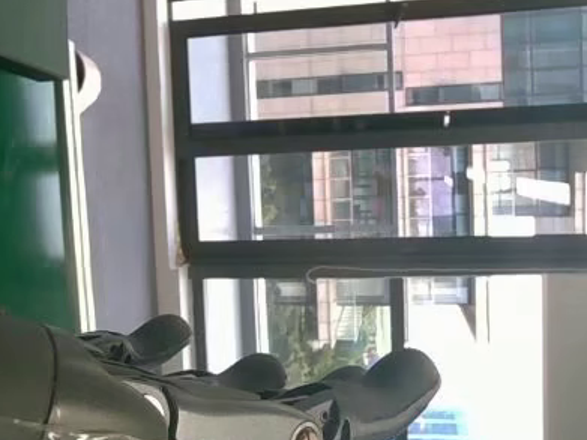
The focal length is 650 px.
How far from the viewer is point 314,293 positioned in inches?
85.85

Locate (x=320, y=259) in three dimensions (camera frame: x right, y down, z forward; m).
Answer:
(0.085, 0.126, 2.127)

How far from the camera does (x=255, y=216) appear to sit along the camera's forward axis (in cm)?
219.1

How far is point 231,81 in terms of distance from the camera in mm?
2168

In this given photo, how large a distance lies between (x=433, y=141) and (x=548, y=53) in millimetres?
425

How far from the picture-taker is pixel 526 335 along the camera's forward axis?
202.2cm

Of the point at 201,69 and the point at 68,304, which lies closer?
the point at 68,304

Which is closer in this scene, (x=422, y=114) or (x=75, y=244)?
(x=75, y=244)

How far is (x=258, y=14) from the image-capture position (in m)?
2.131

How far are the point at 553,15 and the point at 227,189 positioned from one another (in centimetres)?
115.6

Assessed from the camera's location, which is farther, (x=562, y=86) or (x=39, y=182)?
(x=562, y=86)

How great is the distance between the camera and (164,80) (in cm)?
208.9

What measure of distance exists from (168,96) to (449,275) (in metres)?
1.078

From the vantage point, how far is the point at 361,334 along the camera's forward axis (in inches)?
84.88

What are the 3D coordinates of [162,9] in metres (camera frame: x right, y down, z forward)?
(-0.429, -0.688, 2.078)

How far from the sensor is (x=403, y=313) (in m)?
2.116

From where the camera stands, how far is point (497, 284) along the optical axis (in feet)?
6.684

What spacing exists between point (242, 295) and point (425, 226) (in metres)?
0.659

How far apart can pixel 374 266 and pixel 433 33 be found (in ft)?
2.482

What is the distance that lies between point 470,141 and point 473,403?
820 millimetres

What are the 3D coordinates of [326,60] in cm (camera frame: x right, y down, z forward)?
(10.5, -52.2, 211.2)
